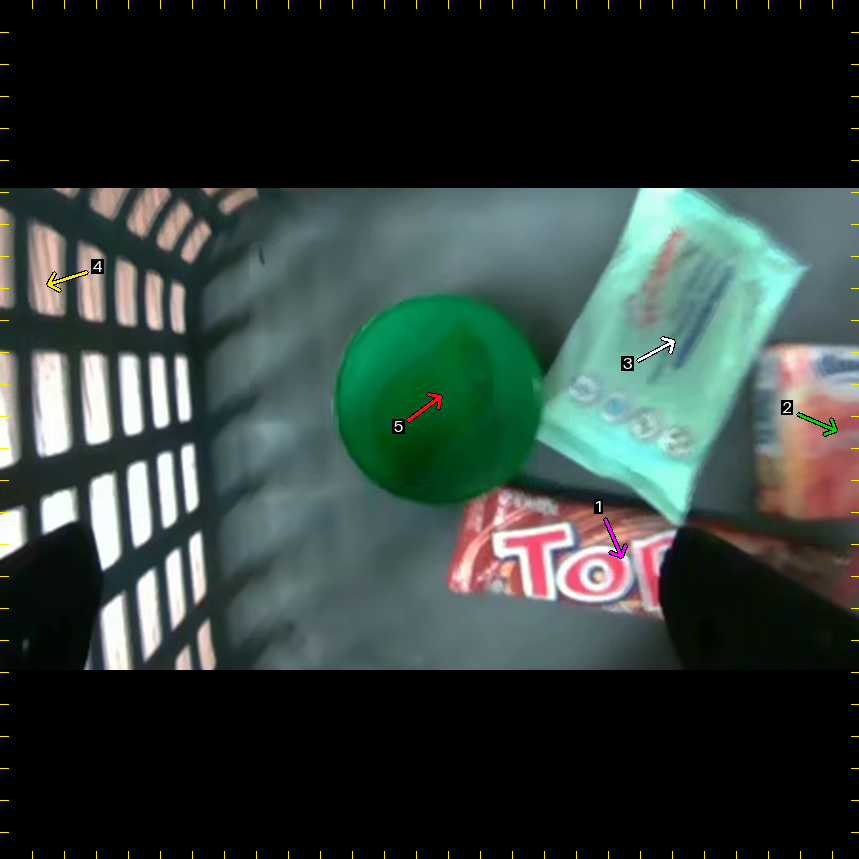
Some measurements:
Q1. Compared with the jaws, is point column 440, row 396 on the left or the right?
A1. right

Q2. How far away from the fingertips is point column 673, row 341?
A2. ~21.0 cm

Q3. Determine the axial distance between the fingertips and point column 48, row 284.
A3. ~7.7 cm

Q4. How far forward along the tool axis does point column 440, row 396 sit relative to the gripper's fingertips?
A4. ~9.2 cm

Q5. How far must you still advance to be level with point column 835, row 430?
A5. ~14.3 cm

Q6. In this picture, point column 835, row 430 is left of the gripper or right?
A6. right

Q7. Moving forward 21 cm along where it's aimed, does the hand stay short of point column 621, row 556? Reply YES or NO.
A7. NO

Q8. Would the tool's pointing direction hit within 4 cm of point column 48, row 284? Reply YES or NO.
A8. NO

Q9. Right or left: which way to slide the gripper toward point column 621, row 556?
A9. right

